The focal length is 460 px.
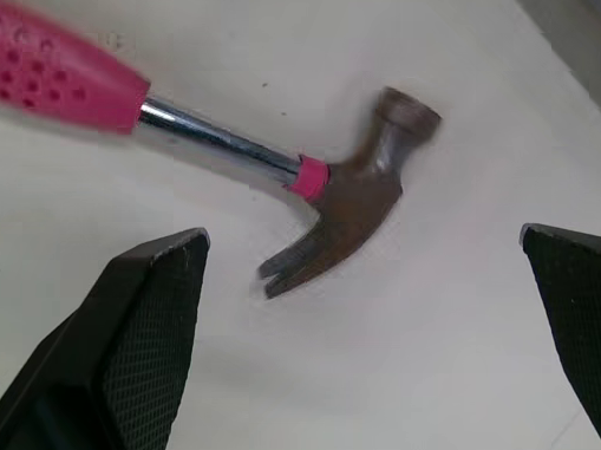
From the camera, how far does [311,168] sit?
0.136 meters

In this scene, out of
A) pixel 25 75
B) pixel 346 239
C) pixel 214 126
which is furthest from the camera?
pixel 346 239

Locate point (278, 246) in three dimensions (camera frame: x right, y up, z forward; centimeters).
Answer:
(-0.7, -0.7, 15.1)

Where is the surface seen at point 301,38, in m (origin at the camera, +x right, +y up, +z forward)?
(0.000, 0.050, 0.123)

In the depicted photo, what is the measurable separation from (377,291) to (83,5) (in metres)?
0.126

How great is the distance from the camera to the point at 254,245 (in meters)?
0.148

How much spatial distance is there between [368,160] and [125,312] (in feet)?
0.307

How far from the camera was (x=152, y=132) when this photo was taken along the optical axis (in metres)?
0.122

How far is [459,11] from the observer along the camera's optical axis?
0.130 m

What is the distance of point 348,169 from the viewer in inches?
5.56

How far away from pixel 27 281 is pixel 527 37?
0.165m

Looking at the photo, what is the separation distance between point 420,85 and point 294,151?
4.4cm

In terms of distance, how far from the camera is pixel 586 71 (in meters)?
0.149

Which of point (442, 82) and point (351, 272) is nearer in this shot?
point (442, 82)

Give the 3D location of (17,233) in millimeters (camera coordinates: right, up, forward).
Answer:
(-75, -2, 127)

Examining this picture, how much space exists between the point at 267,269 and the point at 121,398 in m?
0.092

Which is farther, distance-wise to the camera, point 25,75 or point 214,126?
point 214,126

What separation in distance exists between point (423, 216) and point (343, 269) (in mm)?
34

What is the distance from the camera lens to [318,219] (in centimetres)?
15.0

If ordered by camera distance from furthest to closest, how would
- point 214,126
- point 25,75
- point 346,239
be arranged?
point 346,239 → point 214,126 → point 25,75

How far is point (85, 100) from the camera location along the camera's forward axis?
0.111 metres

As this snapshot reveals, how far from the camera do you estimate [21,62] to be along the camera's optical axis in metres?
0.104

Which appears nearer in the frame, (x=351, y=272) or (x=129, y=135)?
(x=129, y=135)
